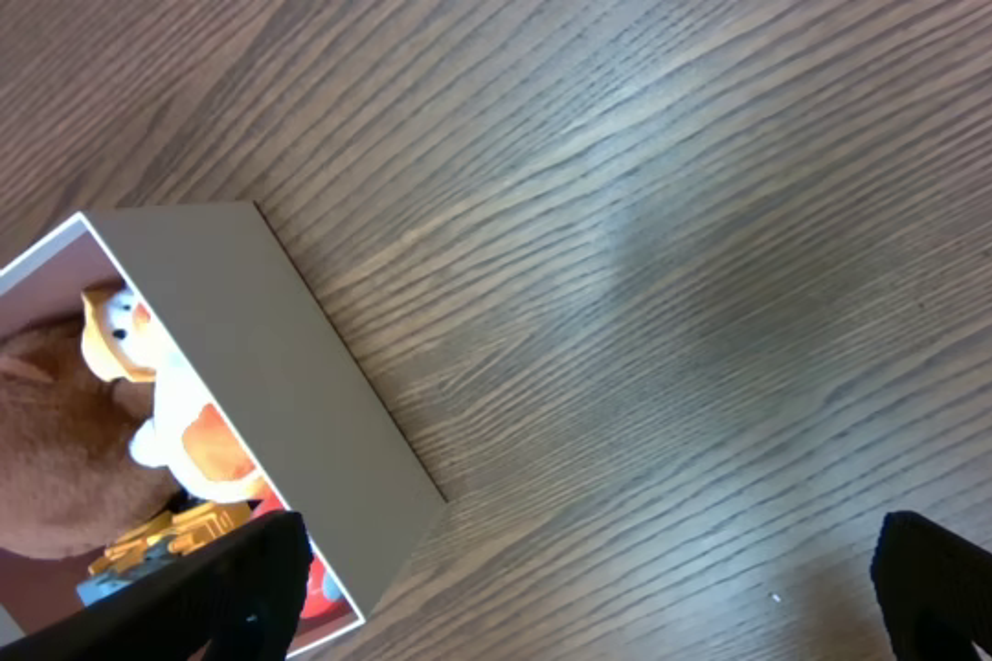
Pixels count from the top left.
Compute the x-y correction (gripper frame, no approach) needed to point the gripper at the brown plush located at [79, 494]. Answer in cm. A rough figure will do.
To line the gripper up with the brown plush located at [79, 494] in its own frame, it should move 24 centimetres left and 12 centimetres down.
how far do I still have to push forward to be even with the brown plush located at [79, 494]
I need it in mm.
148 millimetres in the pointing direction.
